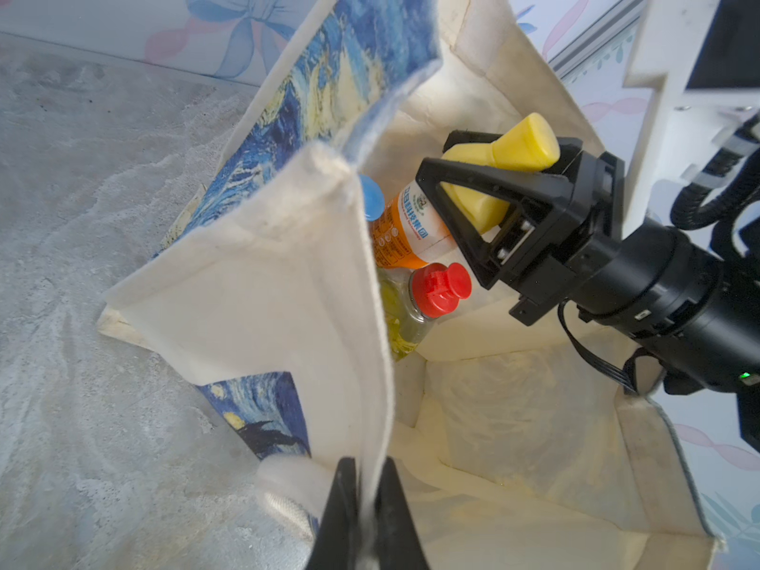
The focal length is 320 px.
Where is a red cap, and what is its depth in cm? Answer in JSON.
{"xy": [441, 283], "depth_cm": 18.5}
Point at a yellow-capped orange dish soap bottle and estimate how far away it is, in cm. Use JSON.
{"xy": [413, 240], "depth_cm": 21.8}
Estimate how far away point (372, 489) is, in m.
0.076
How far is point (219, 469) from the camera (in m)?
0.268
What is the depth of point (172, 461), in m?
0.252
